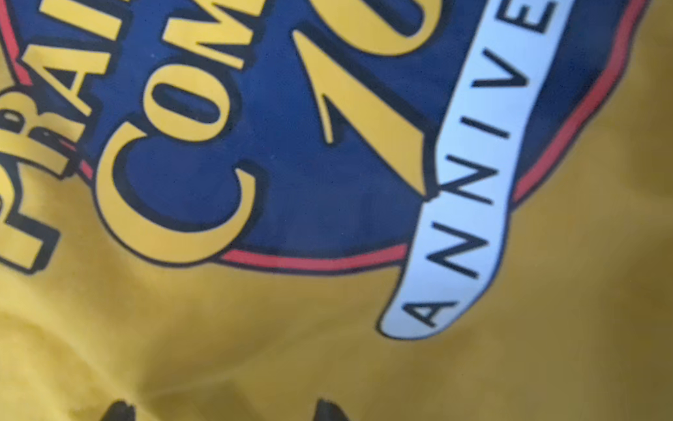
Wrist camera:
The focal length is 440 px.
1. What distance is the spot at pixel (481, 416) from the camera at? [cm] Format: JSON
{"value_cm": 12.6}
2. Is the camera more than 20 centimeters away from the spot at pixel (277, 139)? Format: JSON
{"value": false}
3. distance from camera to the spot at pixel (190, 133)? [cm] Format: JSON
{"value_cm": 10.4}
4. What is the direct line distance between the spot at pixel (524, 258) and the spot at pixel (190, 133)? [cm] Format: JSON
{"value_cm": 8.5}
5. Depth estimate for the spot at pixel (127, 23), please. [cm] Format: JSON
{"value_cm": 9.8}
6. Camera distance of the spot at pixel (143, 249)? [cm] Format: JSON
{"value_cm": 10.5}
